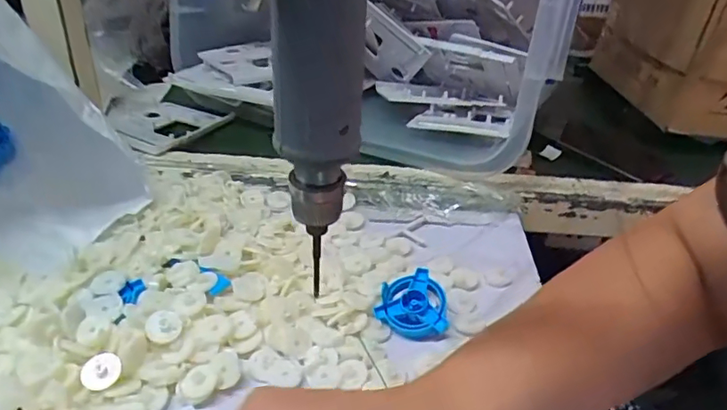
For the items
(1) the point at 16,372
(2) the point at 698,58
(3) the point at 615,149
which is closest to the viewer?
(1) the point at 16,372

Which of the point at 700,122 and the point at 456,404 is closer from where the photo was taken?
the point at 456,404

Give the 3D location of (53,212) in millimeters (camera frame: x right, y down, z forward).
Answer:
(-268, 7, 467)

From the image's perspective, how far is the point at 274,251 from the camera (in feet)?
1.521

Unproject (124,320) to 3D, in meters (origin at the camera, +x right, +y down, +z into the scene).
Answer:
(-0.162, 0.078, 0.366)

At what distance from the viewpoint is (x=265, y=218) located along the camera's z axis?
0.516 metres

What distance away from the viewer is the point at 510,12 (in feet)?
2.207

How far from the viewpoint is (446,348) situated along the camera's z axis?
39.1 centimetres

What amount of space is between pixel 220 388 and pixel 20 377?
11.9cm

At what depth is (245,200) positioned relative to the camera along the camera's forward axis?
54.4 cm

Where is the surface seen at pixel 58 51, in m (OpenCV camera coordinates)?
(-0.290, -0.146, 0.515)

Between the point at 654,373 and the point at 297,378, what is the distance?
0.216 m

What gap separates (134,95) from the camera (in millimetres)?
722

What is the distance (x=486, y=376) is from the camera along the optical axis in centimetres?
23.4

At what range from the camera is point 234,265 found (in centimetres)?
43.8

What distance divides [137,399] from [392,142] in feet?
1.254

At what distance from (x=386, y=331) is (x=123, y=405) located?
181 mm

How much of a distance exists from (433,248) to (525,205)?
130 millimetres

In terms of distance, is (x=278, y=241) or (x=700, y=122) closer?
(x=278, y=241)

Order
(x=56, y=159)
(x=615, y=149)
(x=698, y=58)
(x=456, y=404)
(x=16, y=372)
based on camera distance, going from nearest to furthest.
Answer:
1. (x=456, y=404)
2. (x=16, y=372)
3. (x=56, y=159)
4. (x=698, y=58)
5. (x=615, y=149)

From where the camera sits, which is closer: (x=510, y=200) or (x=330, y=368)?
(x=330, y=368)

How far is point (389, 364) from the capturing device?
0.371 meters

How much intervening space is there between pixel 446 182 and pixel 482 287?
0.500 feet
